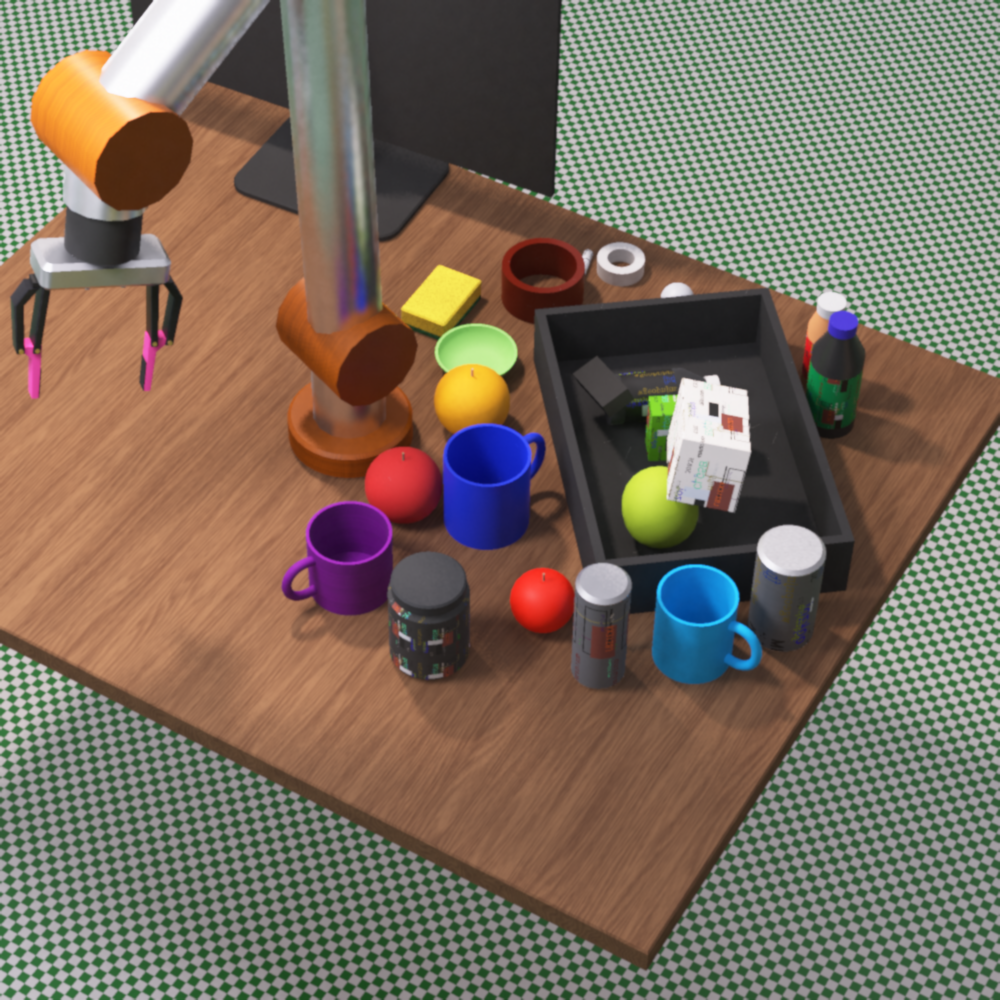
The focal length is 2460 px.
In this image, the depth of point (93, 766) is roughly 3.3 meters.
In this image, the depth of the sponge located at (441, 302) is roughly 2.7 meters.
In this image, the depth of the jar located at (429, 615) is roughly 2.3 meters.
